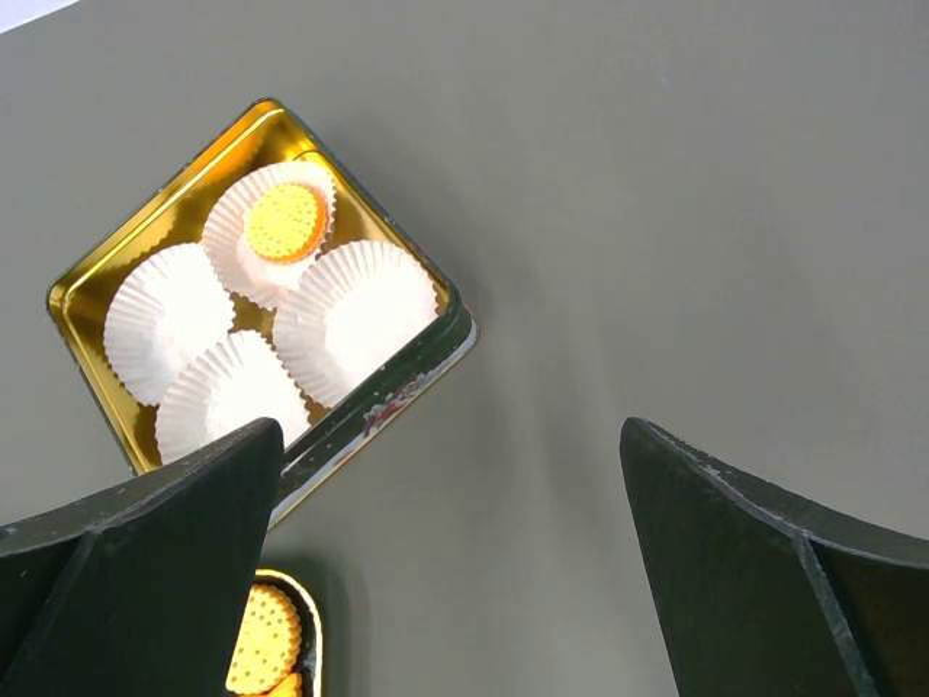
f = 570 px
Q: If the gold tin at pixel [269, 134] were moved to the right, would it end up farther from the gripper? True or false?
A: false
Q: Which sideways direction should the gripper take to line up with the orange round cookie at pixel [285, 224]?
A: left
